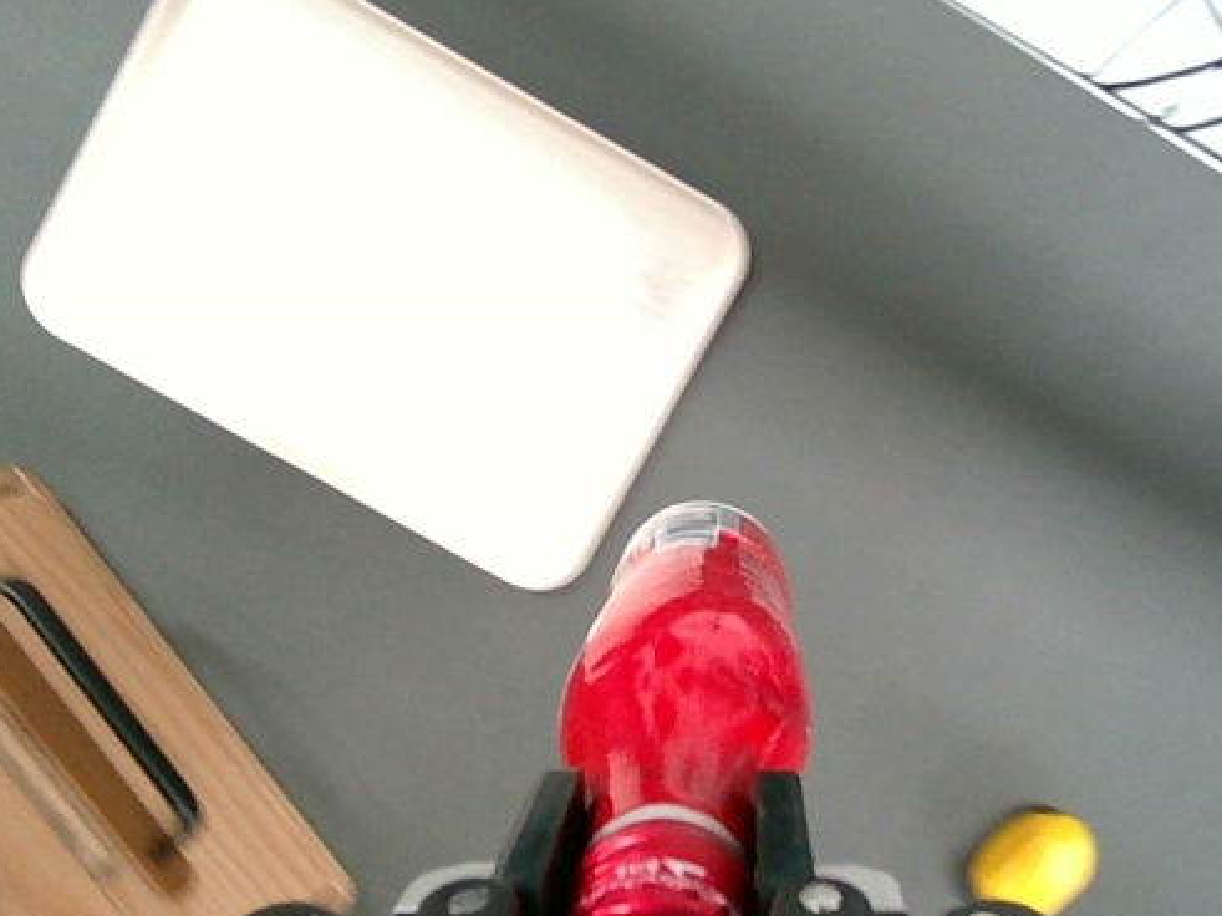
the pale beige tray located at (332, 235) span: 390 millimetres
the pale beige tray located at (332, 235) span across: 269 millimetres
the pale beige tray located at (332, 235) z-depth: 588 millimetres
